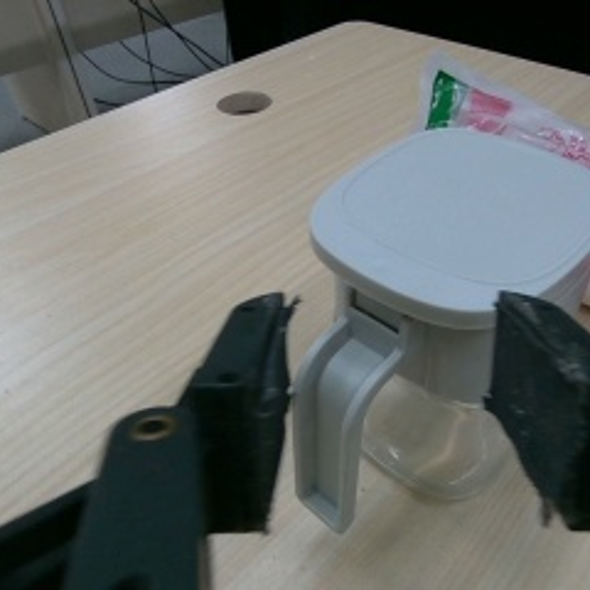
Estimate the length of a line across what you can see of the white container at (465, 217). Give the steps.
Physical size ≈ 13.9 cm
Opposite edges: (340, 529), (493, 137)
Size in pixels = √((493 - 340)² + (529 - 137)²) = 421 px
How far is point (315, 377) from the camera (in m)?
0.147
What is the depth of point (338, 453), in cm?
15.2
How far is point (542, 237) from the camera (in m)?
0.144
